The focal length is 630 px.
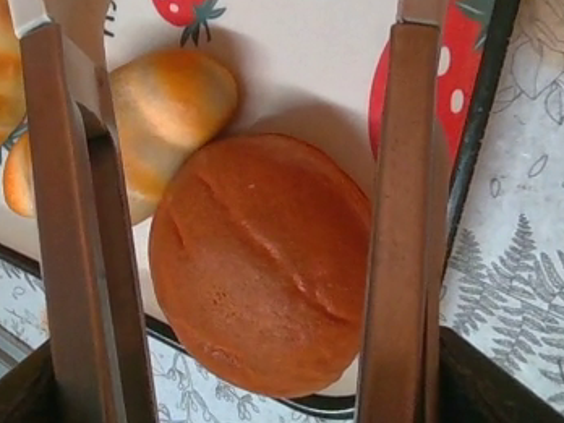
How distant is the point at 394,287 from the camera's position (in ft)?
0.262

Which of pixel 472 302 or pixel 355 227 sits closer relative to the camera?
pixel 355 227

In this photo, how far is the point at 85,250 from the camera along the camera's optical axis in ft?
0.258

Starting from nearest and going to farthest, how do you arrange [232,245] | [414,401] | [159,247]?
[414,401], [232,245], [159,247]

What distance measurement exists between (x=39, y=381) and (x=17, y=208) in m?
0.224

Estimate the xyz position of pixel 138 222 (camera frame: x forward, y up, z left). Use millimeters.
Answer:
(260, -5, 60)

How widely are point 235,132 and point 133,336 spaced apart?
0.163 metres

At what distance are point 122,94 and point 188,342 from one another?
93 millimetres

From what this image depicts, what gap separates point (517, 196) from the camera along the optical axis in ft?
0.696

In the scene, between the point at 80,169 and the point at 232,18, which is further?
the point at 232,18

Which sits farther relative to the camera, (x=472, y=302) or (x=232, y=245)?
(x=472, y=302)

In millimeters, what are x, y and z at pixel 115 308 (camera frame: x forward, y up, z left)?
(89, -14, 23)

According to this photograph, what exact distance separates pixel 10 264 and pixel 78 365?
0.981ft

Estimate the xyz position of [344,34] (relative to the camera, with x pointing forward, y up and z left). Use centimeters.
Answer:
(21.6, 6.1, -2.1)

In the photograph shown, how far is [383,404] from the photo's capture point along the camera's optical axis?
0.078 m

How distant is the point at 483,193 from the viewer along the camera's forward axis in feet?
0.710

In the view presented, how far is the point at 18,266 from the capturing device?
318mm

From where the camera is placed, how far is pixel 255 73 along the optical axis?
236 millimetres

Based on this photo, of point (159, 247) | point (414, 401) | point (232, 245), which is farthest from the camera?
point (159, 247)

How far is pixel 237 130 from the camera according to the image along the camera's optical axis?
246 mm

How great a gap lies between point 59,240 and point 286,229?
126mm

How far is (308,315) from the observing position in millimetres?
203
